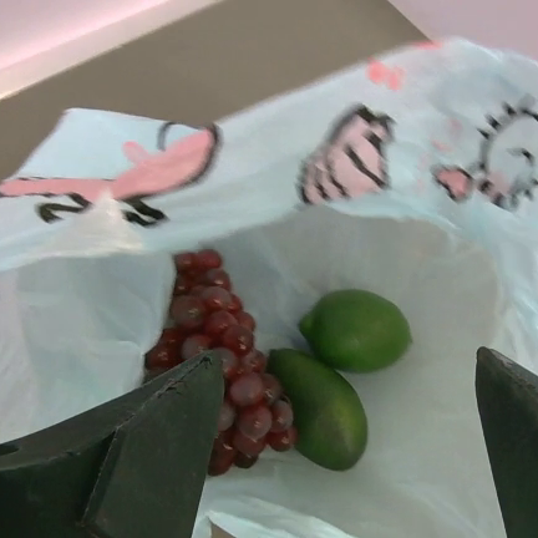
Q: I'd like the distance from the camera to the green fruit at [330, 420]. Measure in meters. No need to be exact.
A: It's 0.32 m away.
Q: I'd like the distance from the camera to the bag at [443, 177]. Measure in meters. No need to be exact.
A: It's 0.18 m away.
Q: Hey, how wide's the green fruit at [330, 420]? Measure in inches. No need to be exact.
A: I'd put it at 2 in.
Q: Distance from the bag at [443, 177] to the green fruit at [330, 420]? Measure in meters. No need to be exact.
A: 0.19 m or so.
